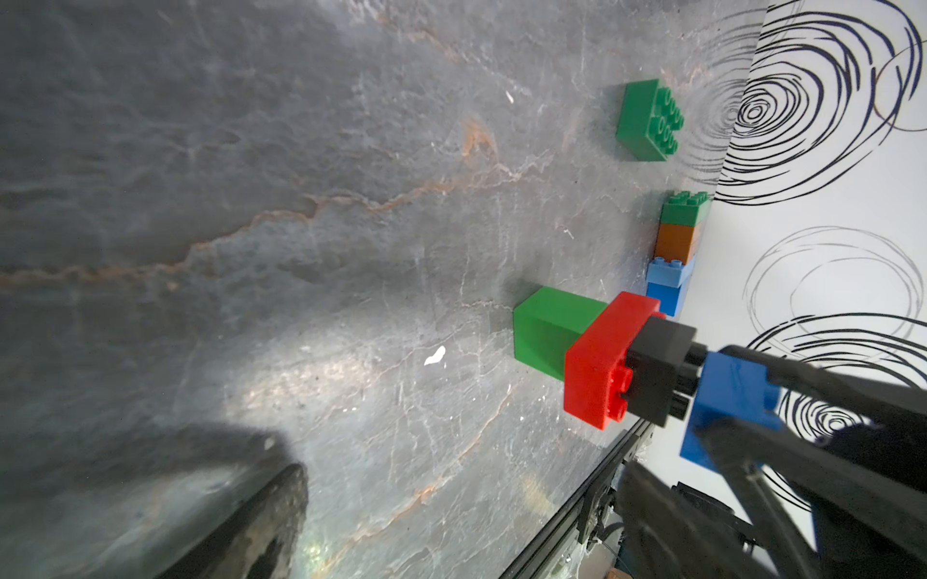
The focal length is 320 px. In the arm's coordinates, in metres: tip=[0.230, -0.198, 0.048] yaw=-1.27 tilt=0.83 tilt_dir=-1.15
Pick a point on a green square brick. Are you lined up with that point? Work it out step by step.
Green square brick: pixel (687, 208)
Where the gripper would land, going straight down: (380, 408)
Offset right in the image ≈ 0.350 m
Offset up in the image ≈ 0.034 m
Image right, in the arm's axes = (cos(yaw), sin(yaw)) = (cos(-1.27), sin(-1.27)) = (0.296, -0.955)
Image up, in the arm's axes = (-sin(yaw), cos(yaw)) = (0.955, 0.296)
Move = offset right * image right + offset up * image up = 0.350 * (0.296, -0.955) + 0.034 * (0.955, 0.296) = (0.136, -0.324) m
Goal = tip + move = (0.230, -0.198) + (0.136, -0.324) = (0.366, -0.522) m
Distance to move = sqrt(0.136^2 + (-0.324)^2) = 0.351 m
Lined up (within 0.02 m)? 0.351 >= 0.02, so no
